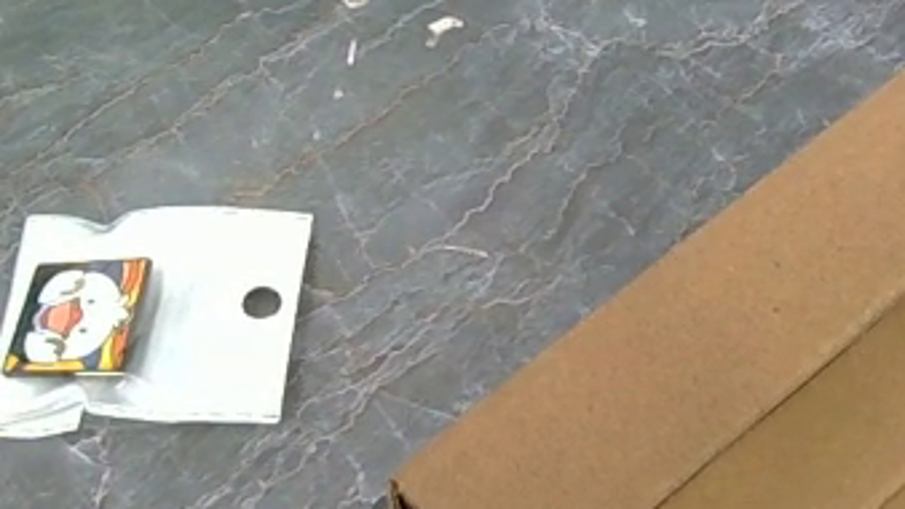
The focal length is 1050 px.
With the camera turning leftward, would whatever is at the centre of the current view leave the shot later or earlier than the small white card at (207, 333)?
Answer:
earlier
If someone accidentally deleted half the image and the small white card at (207, 333) survived, which half went, right or left?
Answer:
right
